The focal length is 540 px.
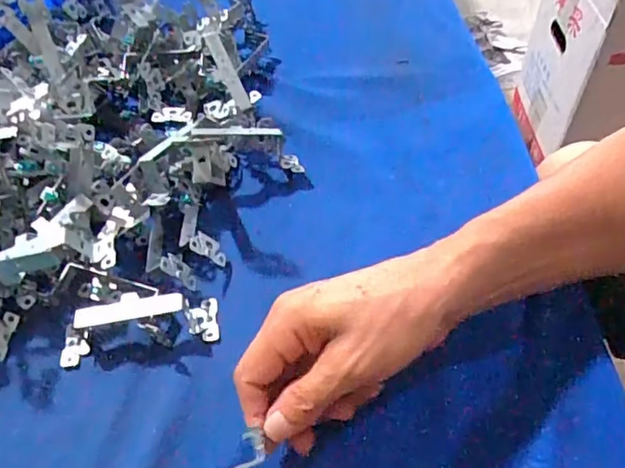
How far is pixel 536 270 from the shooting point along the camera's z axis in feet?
1.05

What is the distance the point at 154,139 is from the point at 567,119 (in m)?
0.85

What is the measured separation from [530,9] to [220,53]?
1.57m

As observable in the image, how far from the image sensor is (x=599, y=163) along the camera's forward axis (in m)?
0.33

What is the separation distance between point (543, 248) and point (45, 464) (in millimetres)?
325

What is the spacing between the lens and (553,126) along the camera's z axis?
1.06m

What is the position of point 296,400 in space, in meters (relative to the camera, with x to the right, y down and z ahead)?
(-0.009, 0.089, 0.287)

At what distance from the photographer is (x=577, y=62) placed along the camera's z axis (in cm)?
94.7

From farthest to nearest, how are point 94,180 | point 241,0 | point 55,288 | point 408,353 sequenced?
point 241,0 > point 94,180 > point 55,288 > point 408,353

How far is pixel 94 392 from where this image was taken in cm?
35.2

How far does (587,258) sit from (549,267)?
2.8cm

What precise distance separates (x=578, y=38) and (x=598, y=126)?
17.0 centimetres

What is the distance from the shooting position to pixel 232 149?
1.491 feet

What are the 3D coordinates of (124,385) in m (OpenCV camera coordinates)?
(-0.123, 0.099, 0.353)

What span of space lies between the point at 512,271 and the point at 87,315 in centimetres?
26.6

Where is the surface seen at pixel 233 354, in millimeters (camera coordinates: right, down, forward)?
(-53, 81, 362)

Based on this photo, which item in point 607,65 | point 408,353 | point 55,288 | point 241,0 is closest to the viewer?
point 408,353

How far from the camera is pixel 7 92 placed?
40.2 centimetres

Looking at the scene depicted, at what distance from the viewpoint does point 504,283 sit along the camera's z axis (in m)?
0.31

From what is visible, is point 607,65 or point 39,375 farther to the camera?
point 607,65

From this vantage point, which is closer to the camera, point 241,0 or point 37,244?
point 37,244

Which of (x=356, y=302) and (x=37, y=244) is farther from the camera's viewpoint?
(x=37, y=244)

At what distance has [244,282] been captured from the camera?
39.0cm
